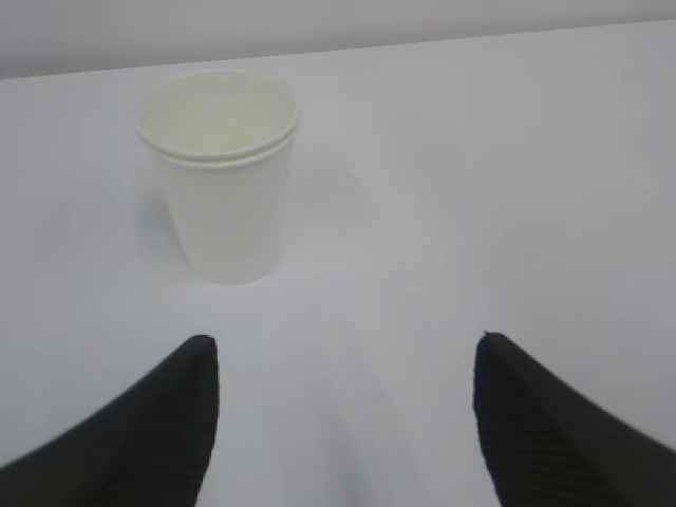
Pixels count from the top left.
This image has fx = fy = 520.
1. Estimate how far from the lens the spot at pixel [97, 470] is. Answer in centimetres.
Approx. 6.6 centimetres.
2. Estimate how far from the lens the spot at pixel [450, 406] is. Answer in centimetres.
Approx. 21.5 centimetres.
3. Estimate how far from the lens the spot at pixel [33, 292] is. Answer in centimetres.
Approx. 24.9 centimetres.
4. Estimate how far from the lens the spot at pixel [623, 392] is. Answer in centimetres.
Approx. 22.3 centimetres.
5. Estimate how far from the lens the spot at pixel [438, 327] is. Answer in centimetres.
Approx. 24.5 centimetres.
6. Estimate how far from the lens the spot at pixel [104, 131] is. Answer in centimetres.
Approx. 35.3 centimetres.
